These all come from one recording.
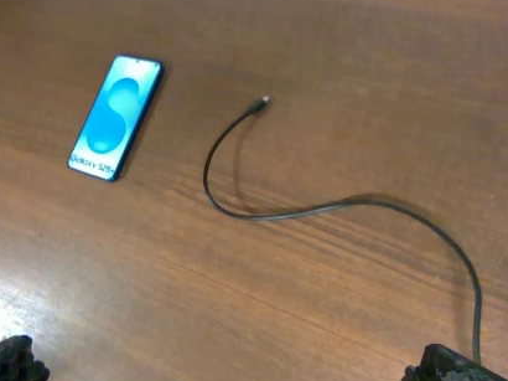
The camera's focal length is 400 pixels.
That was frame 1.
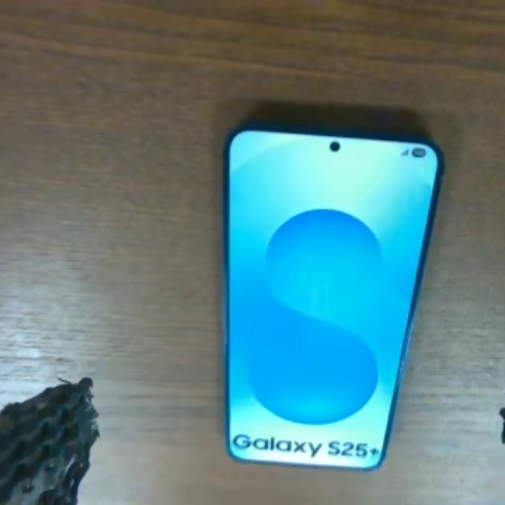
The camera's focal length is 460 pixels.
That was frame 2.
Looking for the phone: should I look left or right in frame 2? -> Right
